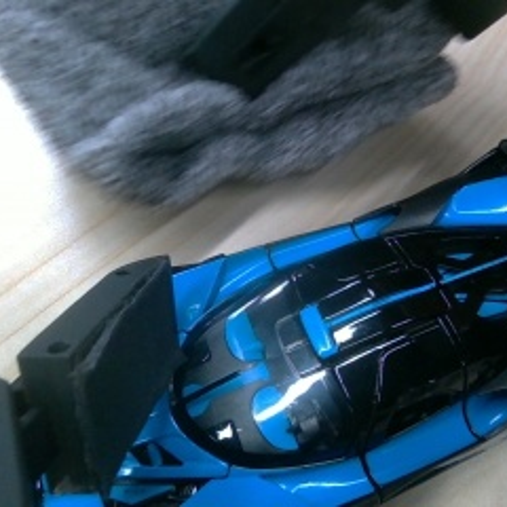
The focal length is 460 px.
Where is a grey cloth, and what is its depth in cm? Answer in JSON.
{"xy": [161, 132], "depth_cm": 11.6}
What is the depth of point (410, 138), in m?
0.179
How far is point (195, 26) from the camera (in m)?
0.123
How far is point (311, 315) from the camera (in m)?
0.095
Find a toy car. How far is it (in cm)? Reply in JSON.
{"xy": [353, 379], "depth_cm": 9.1}
